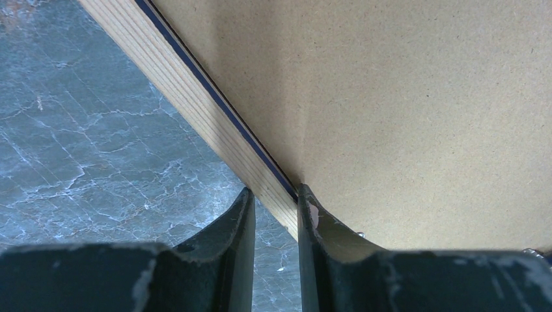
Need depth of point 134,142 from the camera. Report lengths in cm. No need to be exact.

14 cm.

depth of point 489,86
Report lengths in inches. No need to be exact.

5 in.

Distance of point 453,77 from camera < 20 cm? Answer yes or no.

Yes.

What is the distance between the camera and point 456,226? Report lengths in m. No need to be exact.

0.19 m.

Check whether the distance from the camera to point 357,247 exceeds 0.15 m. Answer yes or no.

No.

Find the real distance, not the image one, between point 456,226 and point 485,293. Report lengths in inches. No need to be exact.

8 in.

